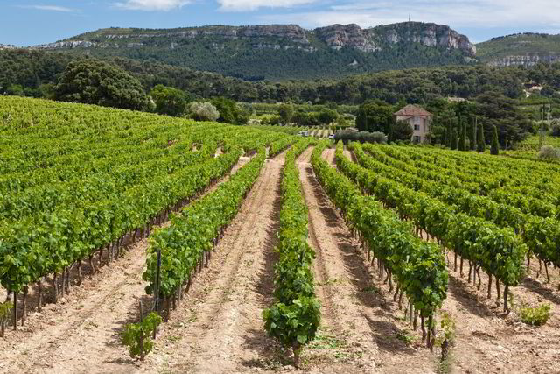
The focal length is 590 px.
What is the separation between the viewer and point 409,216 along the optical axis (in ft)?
84.9

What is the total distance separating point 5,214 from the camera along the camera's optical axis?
1891 cm

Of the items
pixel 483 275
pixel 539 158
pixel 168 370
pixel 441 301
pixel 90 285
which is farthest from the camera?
pixel 539 158

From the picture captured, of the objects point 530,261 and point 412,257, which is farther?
point 530,261

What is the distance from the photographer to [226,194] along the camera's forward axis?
23.8 metres

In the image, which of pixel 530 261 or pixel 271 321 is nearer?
pixel 271 321

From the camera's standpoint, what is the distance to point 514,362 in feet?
37.9

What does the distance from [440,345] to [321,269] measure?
649 centimetres

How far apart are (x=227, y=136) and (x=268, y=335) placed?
52035 millimetres

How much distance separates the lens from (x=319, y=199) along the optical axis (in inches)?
1371

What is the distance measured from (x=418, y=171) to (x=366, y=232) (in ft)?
78.5

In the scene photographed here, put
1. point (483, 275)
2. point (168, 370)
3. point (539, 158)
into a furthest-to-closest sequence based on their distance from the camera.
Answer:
point (539, 158) > point (483, 275) > point (168, 370)

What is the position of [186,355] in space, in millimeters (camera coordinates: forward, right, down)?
(11336, -1792, 3230)

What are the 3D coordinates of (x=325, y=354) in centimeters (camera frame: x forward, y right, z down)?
(1168, 91, 331)

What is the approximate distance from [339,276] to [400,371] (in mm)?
6914

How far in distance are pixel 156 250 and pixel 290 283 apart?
3.47 metres

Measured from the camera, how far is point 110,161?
34438mm

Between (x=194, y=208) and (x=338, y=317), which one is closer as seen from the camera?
(x=338, y=317)

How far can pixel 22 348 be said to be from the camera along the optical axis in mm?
11203

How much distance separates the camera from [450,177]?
37.7 metres

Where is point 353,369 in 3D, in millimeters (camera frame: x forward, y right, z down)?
(10969, 1359, 3386)

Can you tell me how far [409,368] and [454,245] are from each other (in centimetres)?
797

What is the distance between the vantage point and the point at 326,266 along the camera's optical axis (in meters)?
18.9
